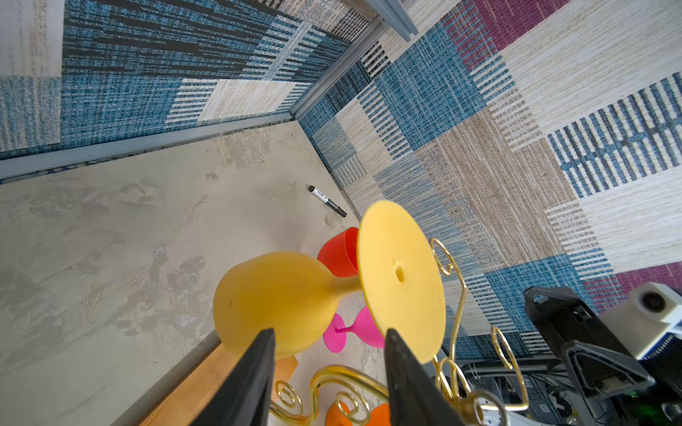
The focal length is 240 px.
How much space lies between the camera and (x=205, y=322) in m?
0.356

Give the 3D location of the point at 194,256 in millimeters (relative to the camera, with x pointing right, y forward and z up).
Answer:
(-212, 381, -75)

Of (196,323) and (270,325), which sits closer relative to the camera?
(270,325)

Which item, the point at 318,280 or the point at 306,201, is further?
the point at 306,201

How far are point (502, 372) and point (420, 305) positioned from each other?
952mm

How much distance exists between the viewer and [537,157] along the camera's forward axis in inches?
21.70

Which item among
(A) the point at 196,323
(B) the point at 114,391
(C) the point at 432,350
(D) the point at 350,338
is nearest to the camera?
(C) the point at 432,350

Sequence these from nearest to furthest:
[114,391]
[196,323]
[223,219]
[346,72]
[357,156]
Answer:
[114,391] → [196,323] → [223,219] → [346,72] → [357,156]

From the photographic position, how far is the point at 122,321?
0.292 metres

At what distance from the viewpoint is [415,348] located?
0.357ft

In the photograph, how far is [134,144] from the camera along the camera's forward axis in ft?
1.290

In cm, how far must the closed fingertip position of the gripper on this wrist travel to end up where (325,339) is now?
45.8

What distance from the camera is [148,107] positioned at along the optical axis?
0.376 meters

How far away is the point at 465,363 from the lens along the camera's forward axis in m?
0.852

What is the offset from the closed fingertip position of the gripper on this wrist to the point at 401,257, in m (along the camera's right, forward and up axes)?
(0.040, 0.033, 0.025)

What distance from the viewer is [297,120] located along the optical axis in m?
0.791

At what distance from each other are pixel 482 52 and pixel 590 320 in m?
0.507

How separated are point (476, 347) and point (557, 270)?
36.5cm

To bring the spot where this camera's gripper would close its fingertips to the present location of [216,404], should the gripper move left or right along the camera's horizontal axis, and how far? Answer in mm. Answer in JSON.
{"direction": "left", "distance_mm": 26}

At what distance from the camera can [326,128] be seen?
30.50 inches

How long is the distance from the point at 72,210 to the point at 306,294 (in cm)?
33.6

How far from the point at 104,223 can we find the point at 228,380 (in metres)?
0.368

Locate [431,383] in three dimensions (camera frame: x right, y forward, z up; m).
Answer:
(0.030, 0.068, -0.047)

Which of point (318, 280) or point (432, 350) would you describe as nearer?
point (432, 350)

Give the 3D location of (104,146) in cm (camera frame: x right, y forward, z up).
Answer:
(-33.7, 36.2, 8.4)

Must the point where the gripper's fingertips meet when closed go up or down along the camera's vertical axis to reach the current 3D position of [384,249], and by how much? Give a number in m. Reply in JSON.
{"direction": "up", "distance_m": 0.030}

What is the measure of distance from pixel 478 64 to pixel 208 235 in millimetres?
662
